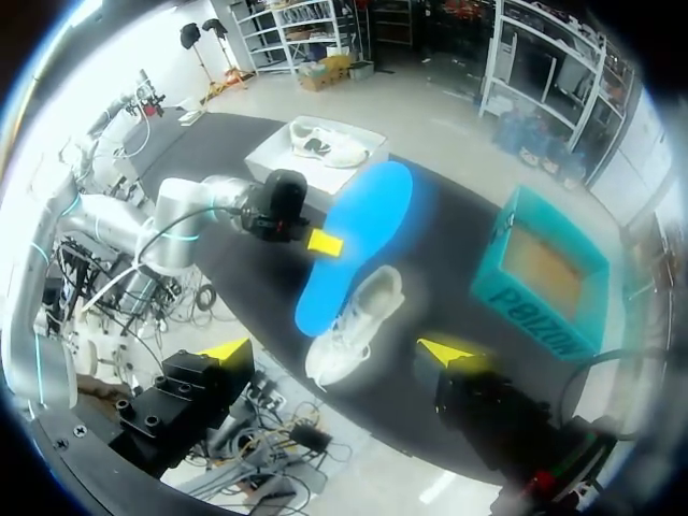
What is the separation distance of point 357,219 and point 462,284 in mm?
378

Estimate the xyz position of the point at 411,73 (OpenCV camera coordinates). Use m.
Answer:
(1.169, -2.948, 2.535)

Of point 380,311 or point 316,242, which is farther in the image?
point 380,311

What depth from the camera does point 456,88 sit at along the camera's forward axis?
86.25 inches

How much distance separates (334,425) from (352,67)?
3858 mm

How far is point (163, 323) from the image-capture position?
1391 millimetres

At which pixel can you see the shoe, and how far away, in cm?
[355,323], 38.3 cm

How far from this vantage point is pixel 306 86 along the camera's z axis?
2.54m

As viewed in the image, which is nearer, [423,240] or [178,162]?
[423,240]

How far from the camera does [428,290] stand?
50.3cm

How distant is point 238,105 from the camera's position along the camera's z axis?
2.81 metres

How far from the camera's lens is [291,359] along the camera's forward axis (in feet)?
1.59

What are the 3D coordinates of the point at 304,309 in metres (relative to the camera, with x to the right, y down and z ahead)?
(-0.045, 0.068, 0.310)

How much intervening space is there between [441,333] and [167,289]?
1.93 m

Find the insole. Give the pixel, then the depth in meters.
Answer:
[359,242], 0.267 meters

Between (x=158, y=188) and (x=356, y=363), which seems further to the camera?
(x=158, y=188)

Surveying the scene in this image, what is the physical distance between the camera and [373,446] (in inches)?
33.60

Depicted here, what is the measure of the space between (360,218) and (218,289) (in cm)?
51.1

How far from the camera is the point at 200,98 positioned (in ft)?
9.96
